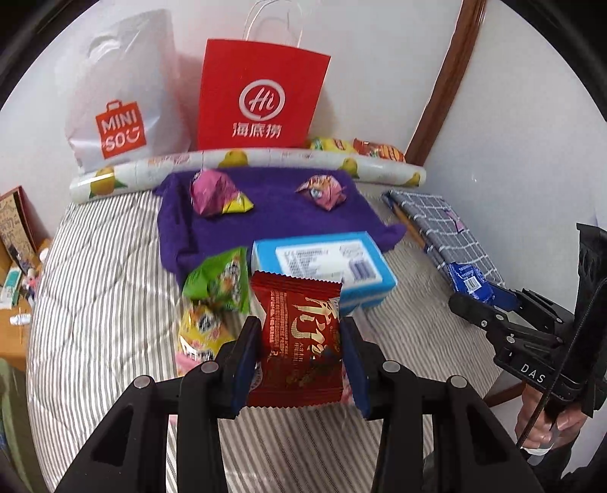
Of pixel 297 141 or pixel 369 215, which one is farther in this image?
pixel 297 141

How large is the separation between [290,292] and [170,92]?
1.299ft

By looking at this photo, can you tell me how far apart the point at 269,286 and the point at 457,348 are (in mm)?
338

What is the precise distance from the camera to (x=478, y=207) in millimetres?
551

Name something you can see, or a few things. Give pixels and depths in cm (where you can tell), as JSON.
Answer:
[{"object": "blue tissue pack", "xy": [323, 265], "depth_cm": 25.1}, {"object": "lemon-print roll", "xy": [247, 161], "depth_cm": 38.3}, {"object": "green packet", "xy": [218, 280], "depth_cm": 21.7}, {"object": "white plastic bag", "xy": [121, 102]}, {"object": "red snack packet", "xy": [300, 333], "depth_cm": 11.0}, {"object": "yellow packet", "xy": [201, 330], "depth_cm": 18.8}]

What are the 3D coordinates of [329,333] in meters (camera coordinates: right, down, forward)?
(0.015, 0.035, 0.113)

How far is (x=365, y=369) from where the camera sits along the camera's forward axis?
7.4cm

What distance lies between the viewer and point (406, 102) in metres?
0.550

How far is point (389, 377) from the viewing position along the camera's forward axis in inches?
2.66

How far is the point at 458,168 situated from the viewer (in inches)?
22.87

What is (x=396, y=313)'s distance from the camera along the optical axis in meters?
0.309

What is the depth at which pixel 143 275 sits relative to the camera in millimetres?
251

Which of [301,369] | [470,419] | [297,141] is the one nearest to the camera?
[470,419]

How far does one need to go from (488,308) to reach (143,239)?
40.3 centimetres

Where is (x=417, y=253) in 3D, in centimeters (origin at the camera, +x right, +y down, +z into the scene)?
(22.9, -1.8, 41.4)

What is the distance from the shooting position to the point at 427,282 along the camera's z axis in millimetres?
370

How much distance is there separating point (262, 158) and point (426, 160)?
2.056 ft

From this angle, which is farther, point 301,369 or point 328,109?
point 328,109
